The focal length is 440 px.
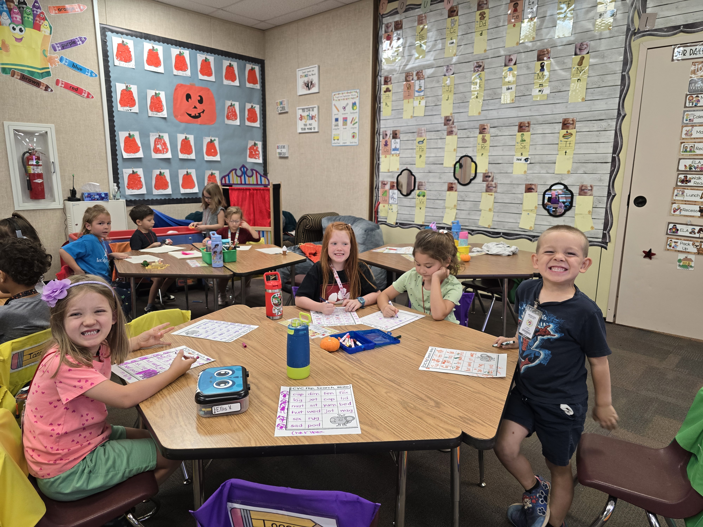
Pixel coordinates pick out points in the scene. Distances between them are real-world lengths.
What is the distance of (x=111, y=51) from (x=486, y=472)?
5793 millimetres

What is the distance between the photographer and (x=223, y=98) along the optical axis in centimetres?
628

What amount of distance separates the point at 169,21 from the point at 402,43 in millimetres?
3007

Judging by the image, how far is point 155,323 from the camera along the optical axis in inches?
76.0

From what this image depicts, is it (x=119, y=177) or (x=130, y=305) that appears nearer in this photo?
(x=130, y=305)

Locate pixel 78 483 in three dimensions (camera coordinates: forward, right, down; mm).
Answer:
(1207, -749, 604)

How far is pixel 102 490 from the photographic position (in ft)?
4.08

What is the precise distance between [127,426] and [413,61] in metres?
4.56

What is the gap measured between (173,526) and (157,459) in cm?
54

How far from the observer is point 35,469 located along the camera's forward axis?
119 cm

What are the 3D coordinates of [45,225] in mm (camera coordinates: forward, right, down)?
(4910, -3415, -423)

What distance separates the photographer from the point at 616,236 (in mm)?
3910

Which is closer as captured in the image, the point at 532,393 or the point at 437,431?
the point at 437,431

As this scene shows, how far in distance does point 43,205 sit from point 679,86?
6.20 meters

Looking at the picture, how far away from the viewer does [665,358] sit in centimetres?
331

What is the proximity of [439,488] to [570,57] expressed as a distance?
3.80 m

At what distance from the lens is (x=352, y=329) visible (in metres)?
1.86

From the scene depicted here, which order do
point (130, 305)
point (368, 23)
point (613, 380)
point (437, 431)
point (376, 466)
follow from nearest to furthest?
point (437, 431), point (376, 466), point (613, 380), point (130, 305), point (368, 23)

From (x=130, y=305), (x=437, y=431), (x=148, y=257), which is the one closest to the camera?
(x=437, y=431)

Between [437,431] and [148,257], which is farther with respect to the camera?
[148,257]

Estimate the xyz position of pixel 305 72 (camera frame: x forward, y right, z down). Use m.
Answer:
(6.10, -0.63, -2.65)

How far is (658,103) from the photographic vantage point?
357cm

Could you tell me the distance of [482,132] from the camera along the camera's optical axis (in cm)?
457
